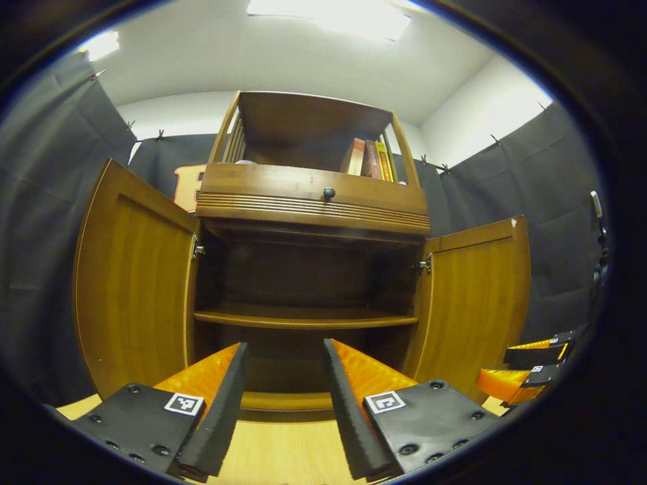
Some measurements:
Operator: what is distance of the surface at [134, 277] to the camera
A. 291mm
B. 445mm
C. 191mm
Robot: C.
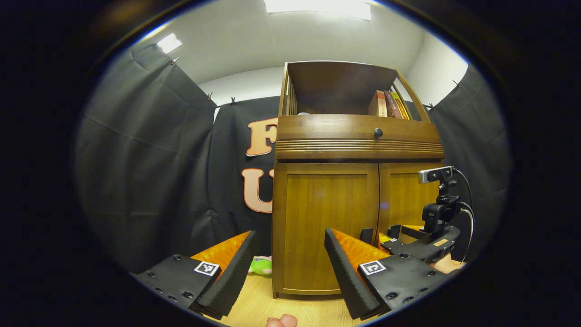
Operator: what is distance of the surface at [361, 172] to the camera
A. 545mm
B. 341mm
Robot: B.
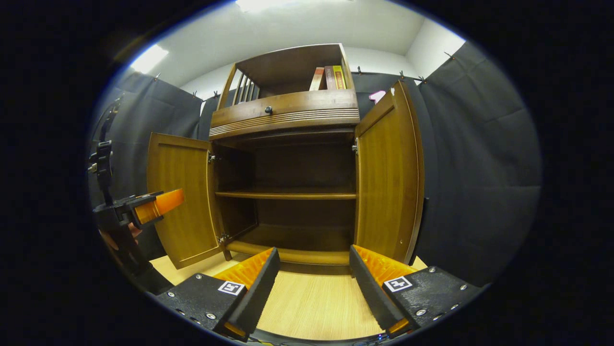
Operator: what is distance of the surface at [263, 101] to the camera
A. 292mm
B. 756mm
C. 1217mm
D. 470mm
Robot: D.
